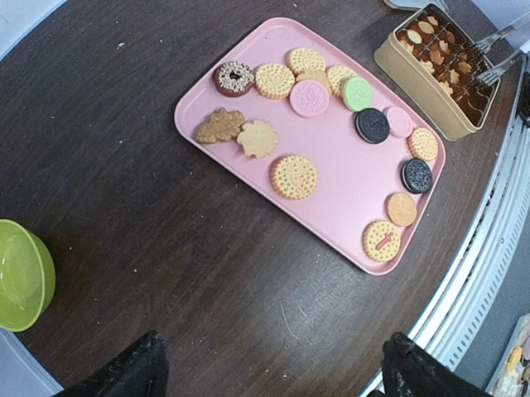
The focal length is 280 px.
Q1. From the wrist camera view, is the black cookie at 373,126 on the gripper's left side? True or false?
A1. False

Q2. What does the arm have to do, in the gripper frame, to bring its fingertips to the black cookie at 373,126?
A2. Right by 11.9 cm; up by 4.7 cm; forward by 26.7 cm

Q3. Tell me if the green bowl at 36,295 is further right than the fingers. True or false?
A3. False

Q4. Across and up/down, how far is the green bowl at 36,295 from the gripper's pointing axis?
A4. Left by 27.0 cm; down by 9.9 cm

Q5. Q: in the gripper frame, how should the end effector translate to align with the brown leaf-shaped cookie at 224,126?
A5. Left by 5.4 cm; up by 4.8 cm

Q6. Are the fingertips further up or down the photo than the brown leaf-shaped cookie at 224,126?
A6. Down

